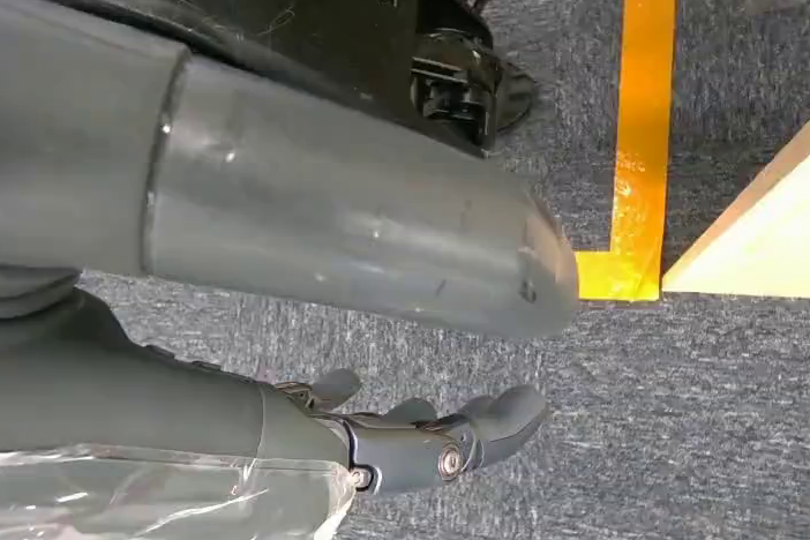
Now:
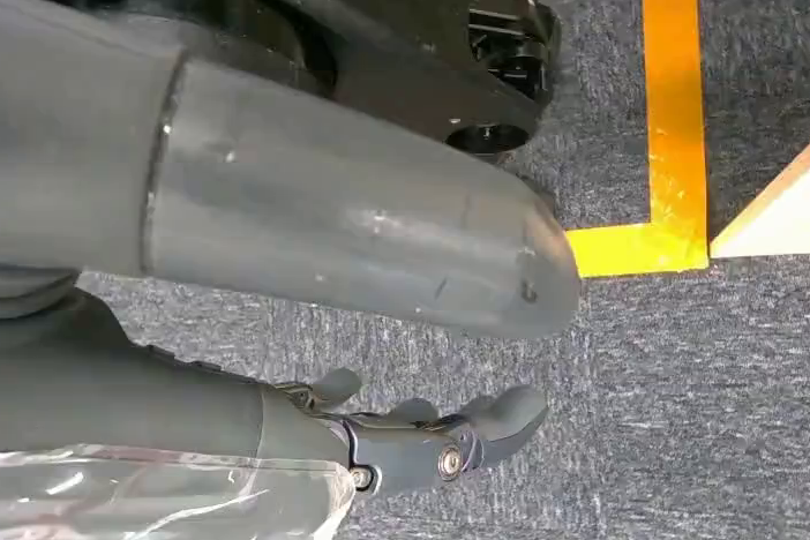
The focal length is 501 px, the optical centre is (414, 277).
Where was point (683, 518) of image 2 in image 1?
[612, 536]
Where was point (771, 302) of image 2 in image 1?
[712, 339]
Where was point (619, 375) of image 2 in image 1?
[566, 395]
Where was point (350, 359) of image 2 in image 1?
[312, 356]
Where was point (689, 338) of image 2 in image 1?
[634, 366]
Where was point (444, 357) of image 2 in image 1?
[403, 362]
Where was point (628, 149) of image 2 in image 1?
[595, 178]
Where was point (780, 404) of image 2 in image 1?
[711, 435]
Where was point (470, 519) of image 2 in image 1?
[413, 521]
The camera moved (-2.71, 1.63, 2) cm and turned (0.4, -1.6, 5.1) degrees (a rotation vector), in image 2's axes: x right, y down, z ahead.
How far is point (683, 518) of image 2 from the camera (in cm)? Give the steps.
Same point in image 1: (612, 536)
Lens distortion: small
Corrected for the turn = (612, 536) rotated by (-0.4, 1.6, -5.1) degrees = (652, 524)
Shift in x = 652 − 683 = -31 px
Pixels from centre = 652 − 414 = 238 px
Depth = (focal length × move right − pixels from centre × move ahead) / shift = (501 × (-2.71) − 238 × 2) / (-31) = (-1357.71 − 476) / (-31) = -1833.71 / (-31) = 59.2 cm
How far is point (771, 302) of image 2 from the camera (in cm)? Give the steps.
Same point in image 1: (712, 339)
Lens distortion: small
Corrected for the turn = (712, 339) rotated by (-0.4, 1.6, -5.1) degrees = (736, 316)
Shift in x = 736 − 771 = -35 px
Pixels from centre = 736 − 414 = 322 px
Depth = (focal length × move right − pixels from centre × move ahead) / shift = (501 × (-2.71) − 322 × 2) / (-35) = (-1357.71 − 644) / (-35) = -2001.71 / (-35) = 57.2 cm
